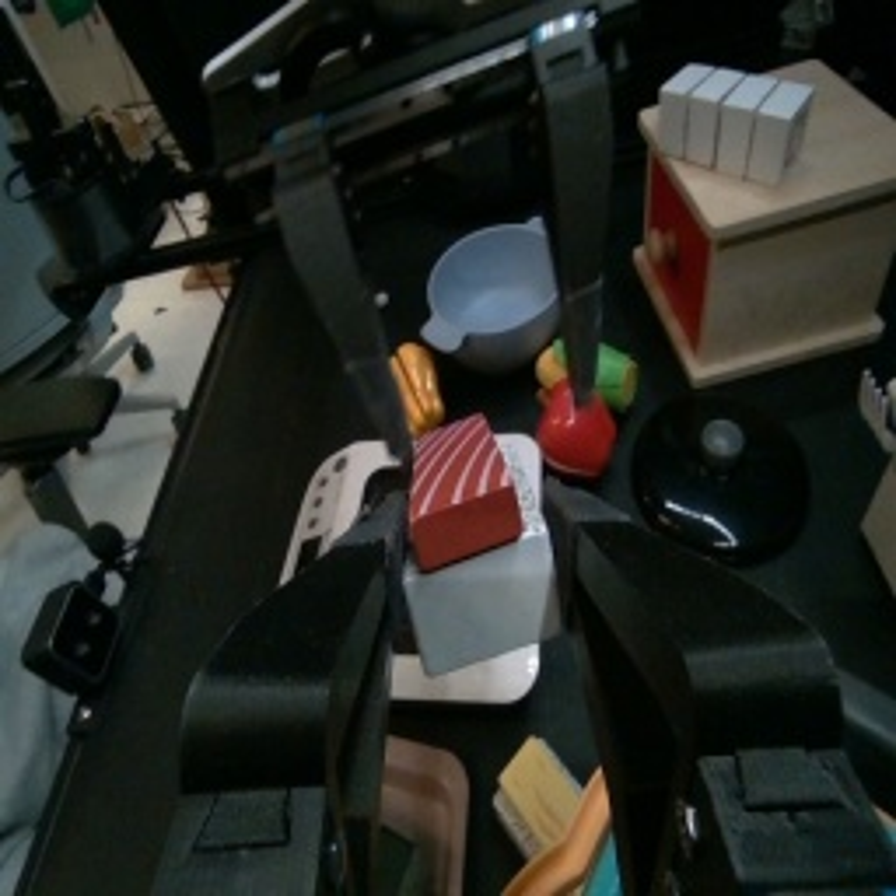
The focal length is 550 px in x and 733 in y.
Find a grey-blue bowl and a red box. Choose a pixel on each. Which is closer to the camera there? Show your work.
Grey-blue bowl: at (488, 299), depth ≈ 50.0 cm
Red box: at (789, 229), depth ≈ 36.5 cm
Comparison: 36.5 < 50.0
Closer to the camera: red box
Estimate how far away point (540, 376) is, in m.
0.433
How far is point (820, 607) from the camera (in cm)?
31.4
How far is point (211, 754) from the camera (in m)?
0.071
